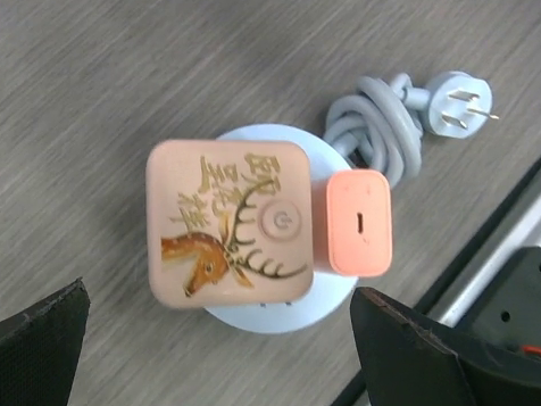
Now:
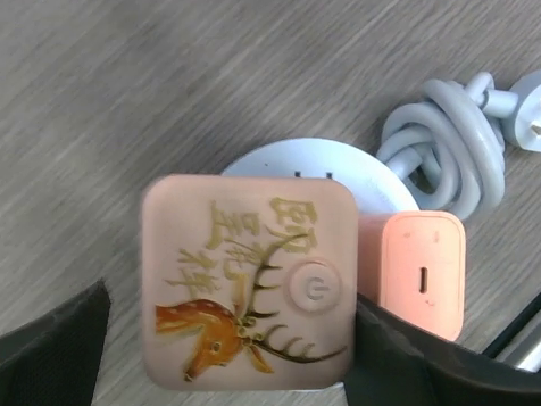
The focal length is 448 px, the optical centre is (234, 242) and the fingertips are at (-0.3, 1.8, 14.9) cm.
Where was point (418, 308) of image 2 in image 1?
[358, 245]
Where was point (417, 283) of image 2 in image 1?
[356, 225]
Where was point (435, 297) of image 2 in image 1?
[370, 236]
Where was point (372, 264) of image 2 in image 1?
[322, 215]
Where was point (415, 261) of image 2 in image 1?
[353, 208]
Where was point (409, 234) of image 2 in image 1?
[348, 187]
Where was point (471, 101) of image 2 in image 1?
[392, 93]
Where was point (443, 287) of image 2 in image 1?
[375, 228]
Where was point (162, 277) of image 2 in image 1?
[166, 215]
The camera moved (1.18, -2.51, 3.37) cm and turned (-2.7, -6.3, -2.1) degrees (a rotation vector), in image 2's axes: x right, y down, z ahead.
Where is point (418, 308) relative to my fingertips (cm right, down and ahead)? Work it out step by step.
Same point in image 1: (358, 245)
Lens distortion: small
Without the rotation = (358, 245) rotated by (2.7, 6.3, 2.1) degrees = (413, 229)
Disparity in y = 229 - 308 = -79 px
Pixels from centre = 229 - 242 = -13 px
Depth = (focal length × move down - pixels from centre × move ahead) / disparity = (448 × (-2.51) - (-13) × 3.37) / (-79) = (-1124.48 - (-43.81)) / (-79) = -1080.67 / (-79) = 13.7 cm
Right of the camera = (x - centre x) × depth / focal length = (418 - 234) × 13.7 / 448 = 5.6 cm
Down from the camera = (y - centre y) × depth / focal length = (308 - 242) × 13.7 / 448 = 2.0 cm
Offset = (right, down, depth) - fingertips = (5.6, 2.0, 13.7) - (-0.3, 1.8, 14.9) = (5.9, 0.2, -1.2) cm
Between the fingers? no
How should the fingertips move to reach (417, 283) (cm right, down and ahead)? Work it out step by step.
Same point in image 1: (356, 225)
Lens distortion: small
Without the rotation = (356, 225) rotated by (2.7, 6.3, 2.1) degrees = (412, 208)
Disparity in y = 208 - 283 = -75 px
Pixels from centre = 208 - 242 = -34 px
Depth = (focal length × move down - pixels from centre × move ahead) / disparity = (448 × (-2.51) - (-34) × 3.37) / (-75) = (-1124.48 - (-114.58)) / (-75) = -1009.9 / (-75) = 13.5 cm
Right of the camera = (x - centre x) × depth / focal length = (417 - 234) × 13.5 / 448 = 5.5 cm
Down from the camera = (y - centre y) × depth / focal length = (283 - 242) × 13.5 / 448 = 1.2 cm
Offset = (right, down, depth) - fingertips = (5.5, 1.2, 13.5) - (-0.3, 1.8, 14.9) = (5.8, -0.6, -1.4) cm
Between the fingers? no
